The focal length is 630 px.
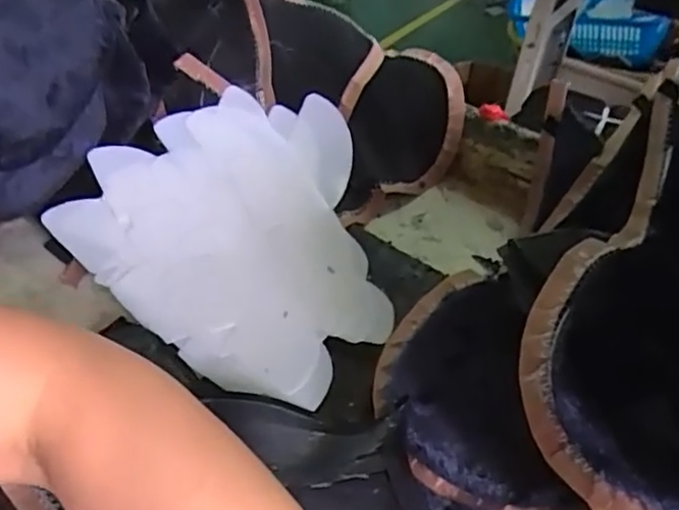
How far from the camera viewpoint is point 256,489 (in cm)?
27.5

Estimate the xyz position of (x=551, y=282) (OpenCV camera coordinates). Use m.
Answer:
(0.124, 0.016, 0.370)

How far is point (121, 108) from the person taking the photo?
584 millimetres

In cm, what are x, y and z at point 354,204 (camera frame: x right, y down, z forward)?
(1.5, -5.2, 65.1)

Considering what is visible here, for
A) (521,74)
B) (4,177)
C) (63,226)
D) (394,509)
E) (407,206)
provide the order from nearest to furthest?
1. (394,509)
2. (63,226)
3. (4,177)
4. (407,206)
5. (521,74)

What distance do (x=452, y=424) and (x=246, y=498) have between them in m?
0.173

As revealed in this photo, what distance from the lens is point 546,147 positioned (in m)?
0.617

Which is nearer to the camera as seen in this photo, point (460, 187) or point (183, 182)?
point (183, 182)

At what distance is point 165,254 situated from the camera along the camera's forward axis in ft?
1.732

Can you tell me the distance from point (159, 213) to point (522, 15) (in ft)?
6.573

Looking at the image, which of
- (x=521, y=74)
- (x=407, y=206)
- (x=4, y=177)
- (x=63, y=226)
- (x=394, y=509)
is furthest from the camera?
(x=521, y=74)

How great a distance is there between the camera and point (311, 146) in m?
0.602

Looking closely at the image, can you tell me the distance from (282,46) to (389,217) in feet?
0.838

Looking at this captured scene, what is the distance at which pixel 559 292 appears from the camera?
363mm

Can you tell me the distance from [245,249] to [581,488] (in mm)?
329

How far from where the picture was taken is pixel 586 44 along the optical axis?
2041 mm

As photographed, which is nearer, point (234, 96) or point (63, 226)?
point (63, 226)

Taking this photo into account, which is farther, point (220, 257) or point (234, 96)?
point (234, 96)

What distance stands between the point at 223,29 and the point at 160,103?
17.7 centimetres

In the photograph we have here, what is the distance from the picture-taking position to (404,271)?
1.811 ft

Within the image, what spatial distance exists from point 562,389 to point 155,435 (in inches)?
7.67

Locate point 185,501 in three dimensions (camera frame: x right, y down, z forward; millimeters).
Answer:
(-63, 100, 257)

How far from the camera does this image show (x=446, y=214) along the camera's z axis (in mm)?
659
